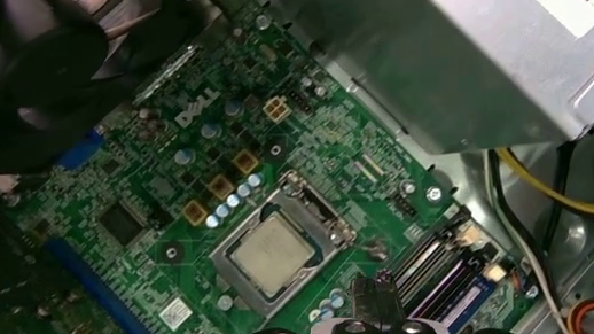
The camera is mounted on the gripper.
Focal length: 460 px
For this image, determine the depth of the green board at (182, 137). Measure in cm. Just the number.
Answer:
24.3
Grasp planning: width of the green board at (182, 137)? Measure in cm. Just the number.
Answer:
15.9
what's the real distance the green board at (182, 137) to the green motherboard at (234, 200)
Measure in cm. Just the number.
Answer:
4.5
